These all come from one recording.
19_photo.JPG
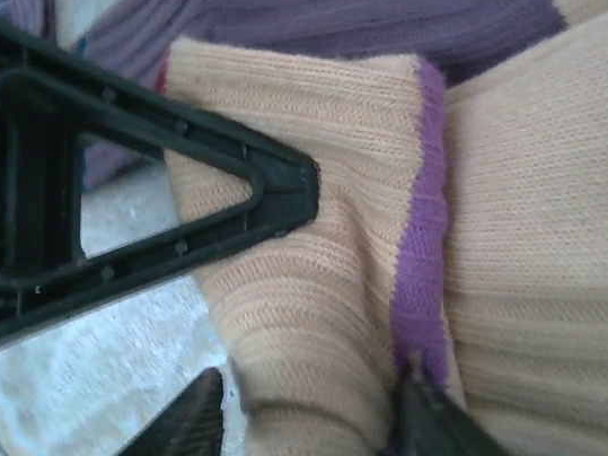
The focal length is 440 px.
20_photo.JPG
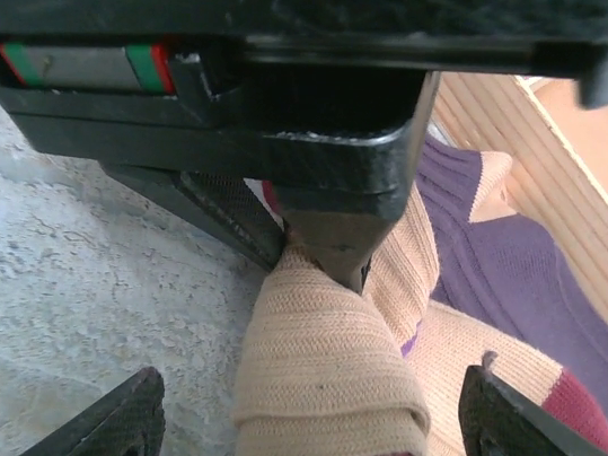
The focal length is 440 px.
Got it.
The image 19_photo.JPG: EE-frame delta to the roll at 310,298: left: 0.1 cm, then up: 2.4 cm, then forward: 0.1 cm
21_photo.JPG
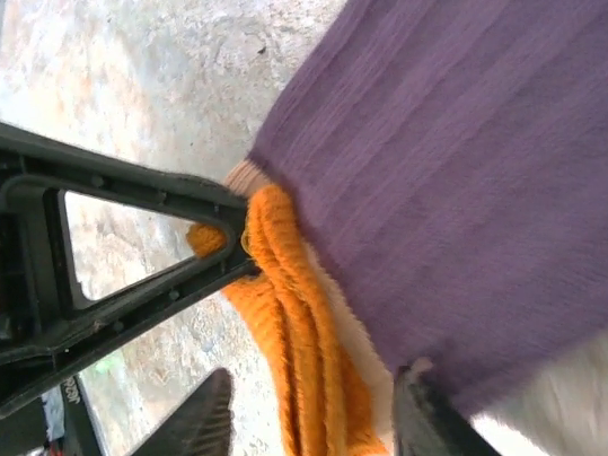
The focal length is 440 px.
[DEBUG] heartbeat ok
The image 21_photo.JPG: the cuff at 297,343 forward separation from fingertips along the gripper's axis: 1.7 cm
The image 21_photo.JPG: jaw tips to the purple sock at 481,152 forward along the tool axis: 2.0 cm
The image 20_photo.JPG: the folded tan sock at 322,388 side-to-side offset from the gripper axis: right: 0.2 cm
